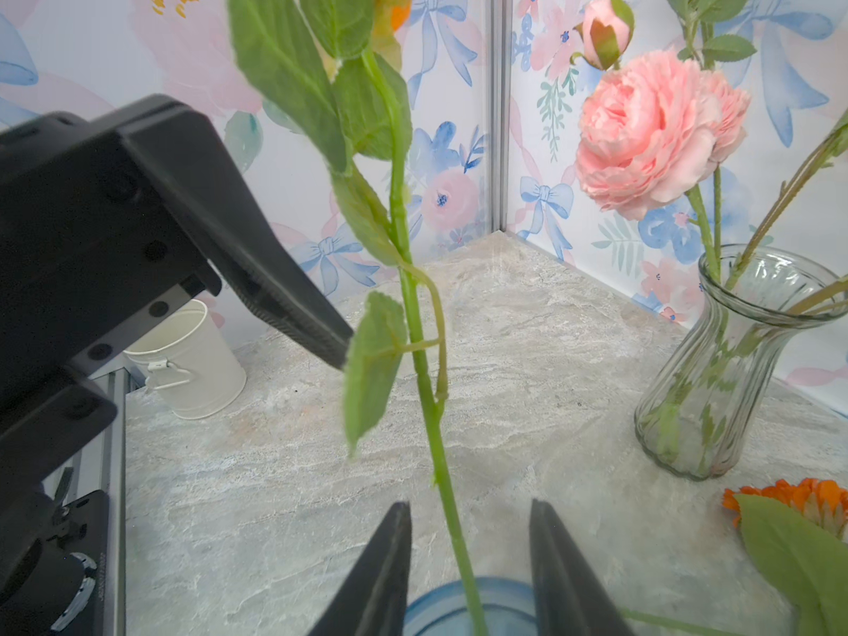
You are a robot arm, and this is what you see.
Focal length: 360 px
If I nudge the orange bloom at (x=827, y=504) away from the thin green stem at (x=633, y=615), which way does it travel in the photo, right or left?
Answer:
right
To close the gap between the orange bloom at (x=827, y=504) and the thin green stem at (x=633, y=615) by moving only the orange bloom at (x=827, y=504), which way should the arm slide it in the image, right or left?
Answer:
left
